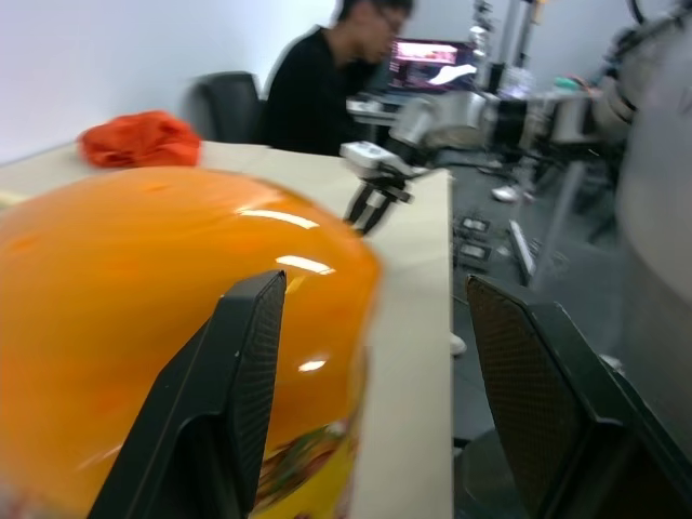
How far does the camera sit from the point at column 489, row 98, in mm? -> 442 mm
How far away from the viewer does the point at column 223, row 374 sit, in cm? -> 6 cm
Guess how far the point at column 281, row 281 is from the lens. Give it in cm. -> 10 cm
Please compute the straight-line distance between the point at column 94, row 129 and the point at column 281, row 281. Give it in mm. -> 857 mm
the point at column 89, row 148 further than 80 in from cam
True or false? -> false
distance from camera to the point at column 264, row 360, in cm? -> 8 cm
